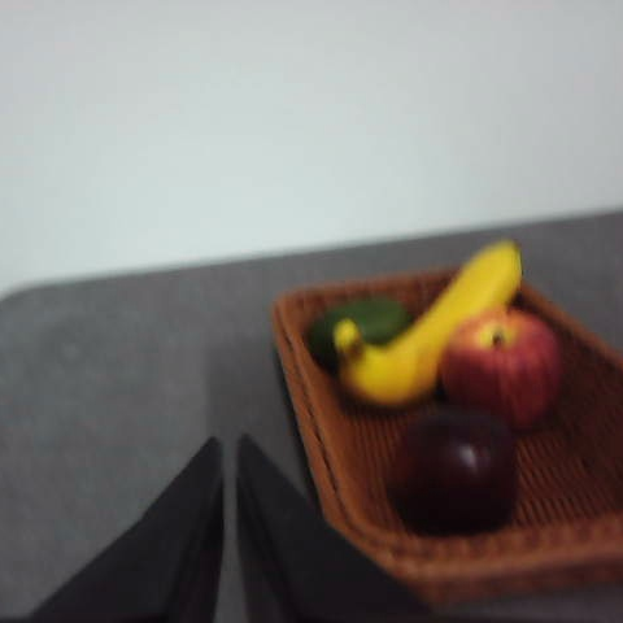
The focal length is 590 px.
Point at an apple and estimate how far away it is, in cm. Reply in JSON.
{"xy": [501, 365], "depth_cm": 34.2}
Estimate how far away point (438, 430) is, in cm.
29.6
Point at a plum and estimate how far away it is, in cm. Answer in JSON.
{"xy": [453, 469], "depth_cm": 28.3}
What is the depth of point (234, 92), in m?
0.67
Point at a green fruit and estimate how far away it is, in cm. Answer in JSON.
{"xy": [379, 316], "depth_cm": 44.1}
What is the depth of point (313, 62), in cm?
66.5
